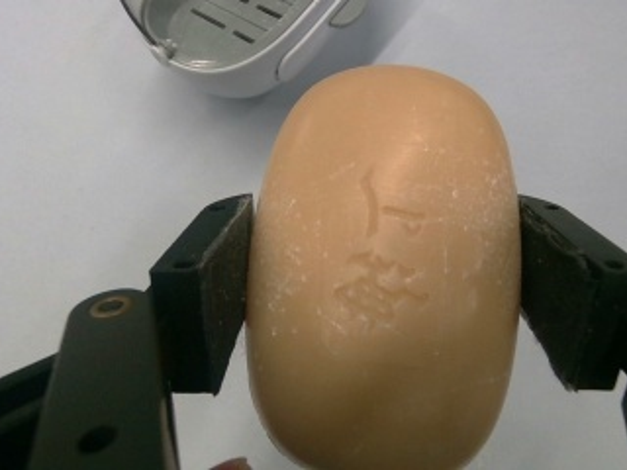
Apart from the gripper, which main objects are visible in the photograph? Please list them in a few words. A soap bar and a soap dish
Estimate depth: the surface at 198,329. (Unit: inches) The depth of the surface at 198,329 is 3.0 inches.
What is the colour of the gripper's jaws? The gripper's jaws are black.
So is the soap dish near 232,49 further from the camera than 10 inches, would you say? No.
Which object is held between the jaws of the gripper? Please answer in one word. Soap
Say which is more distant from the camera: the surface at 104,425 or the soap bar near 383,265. When the surface at 104,425 and the soap bar near 383,265 are compared by camera distance, the farther is the soap bar near 383,265.
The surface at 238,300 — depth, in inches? The image puts the surface at 238,300 at a depth of 3.6 inches.
